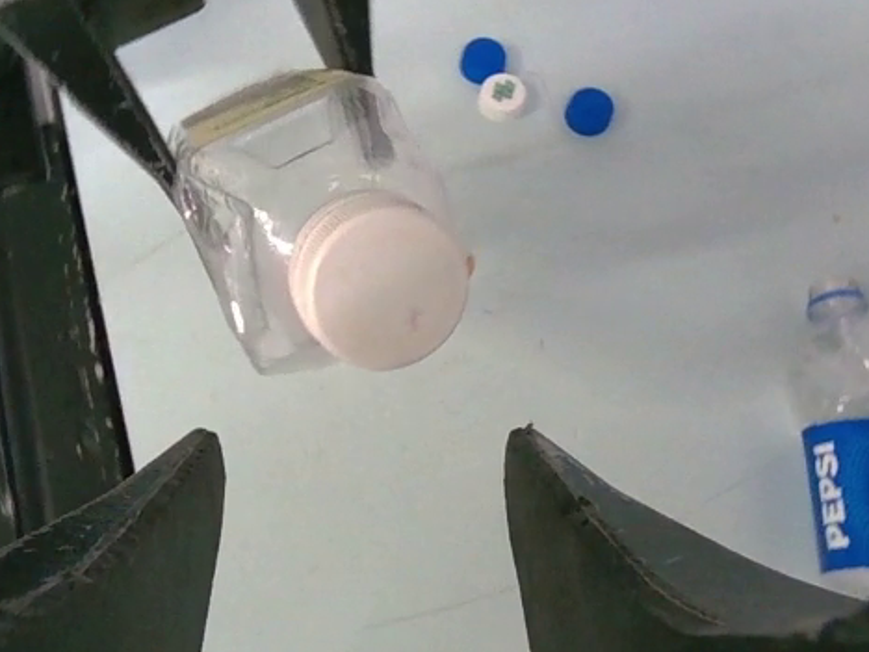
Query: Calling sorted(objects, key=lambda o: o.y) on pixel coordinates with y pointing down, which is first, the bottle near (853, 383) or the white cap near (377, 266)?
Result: the white cap
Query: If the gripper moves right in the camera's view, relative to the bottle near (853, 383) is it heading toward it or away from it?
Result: toward it
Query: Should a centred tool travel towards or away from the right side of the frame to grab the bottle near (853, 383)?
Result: towards
